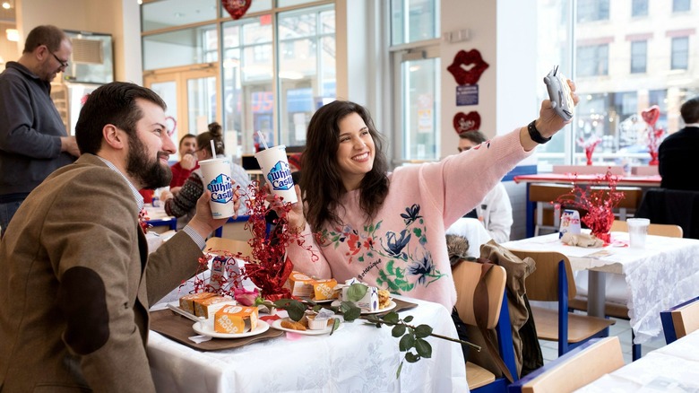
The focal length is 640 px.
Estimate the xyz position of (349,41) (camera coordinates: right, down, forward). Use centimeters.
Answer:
(1, -208, 857)

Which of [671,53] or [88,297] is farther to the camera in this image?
[671,53]

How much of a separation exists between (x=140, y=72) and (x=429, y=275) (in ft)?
27.6

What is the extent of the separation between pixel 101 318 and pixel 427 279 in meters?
1.14

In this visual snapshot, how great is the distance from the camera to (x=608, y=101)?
7.48 m

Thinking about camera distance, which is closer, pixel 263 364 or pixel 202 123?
pixel 263 364

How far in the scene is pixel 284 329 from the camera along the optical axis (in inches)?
60.2

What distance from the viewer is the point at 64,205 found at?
1288 mm

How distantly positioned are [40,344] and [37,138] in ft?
7.30

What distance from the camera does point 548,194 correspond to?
21.0 ft

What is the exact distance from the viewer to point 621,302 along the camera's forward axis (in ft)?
11.3

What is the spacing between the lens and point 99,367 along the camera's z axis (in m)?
1.22

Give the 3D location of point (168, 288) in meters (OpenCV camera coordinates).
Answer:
(-0.50, 0.25, 1.75)

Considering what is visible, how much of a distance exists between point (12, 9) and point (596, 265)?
10.3 meters

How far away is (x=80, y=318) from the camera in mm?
1192

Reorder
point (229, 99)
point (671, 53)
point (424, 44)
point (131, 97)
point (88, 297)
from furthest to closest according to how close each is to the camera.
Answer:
point (229, 99)
point (424, 44)
point (671, 53)
point (131, 97)
point (88, 297)

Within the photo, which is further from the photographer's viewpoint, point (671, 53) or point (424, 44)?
point (424, 44)

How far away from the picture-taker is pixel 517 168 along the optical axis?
296 inches

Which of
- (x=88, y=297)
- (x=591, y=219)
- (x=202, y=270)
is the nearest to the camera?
(x=88, y=297)

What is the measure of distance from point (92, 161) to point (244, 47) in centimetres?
892

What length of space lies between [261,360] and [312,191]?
103cm

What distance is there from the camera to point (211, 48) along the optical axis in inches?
413

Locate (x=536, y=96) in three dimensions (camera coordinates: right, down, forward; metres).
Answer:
(2.26, -1.21, 7.72)
